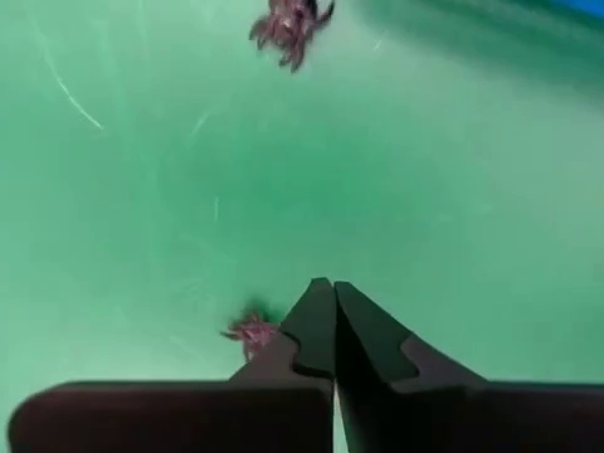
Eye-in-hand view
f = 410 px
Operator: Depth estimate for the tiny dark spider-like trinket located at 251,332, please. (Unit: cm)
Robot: Approx. 19.0 cm.
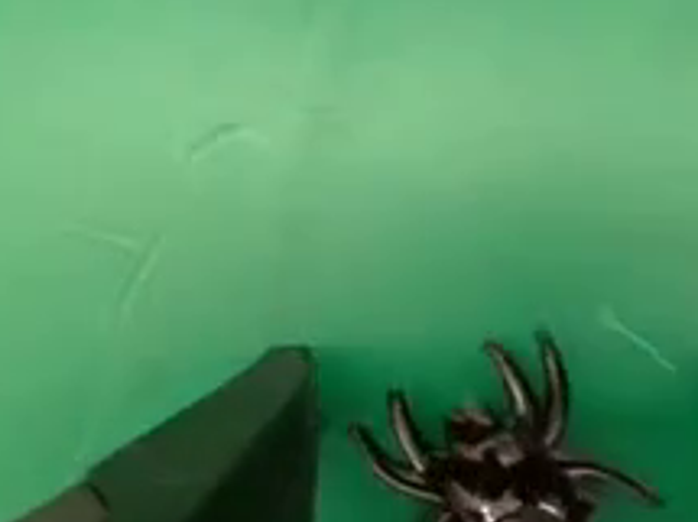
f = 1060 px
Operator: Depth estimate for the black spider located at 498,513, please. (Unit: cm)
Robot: Approx. 10.5 cm.
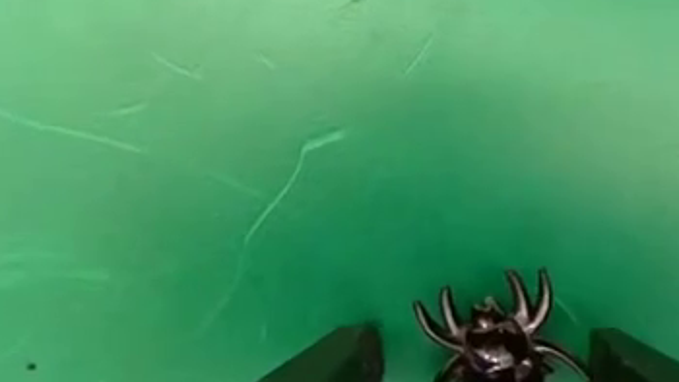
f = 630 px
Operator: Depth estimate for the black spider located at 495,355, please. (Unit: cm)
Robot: Approx. 9.9 cm.
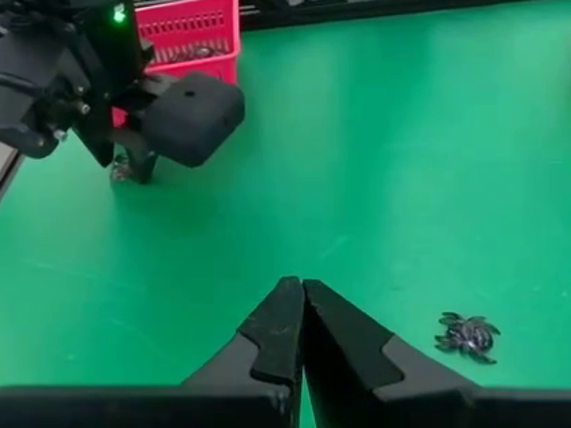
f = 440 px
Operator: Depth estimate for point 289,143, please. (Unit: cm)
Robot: Approx. 35.6 cm.
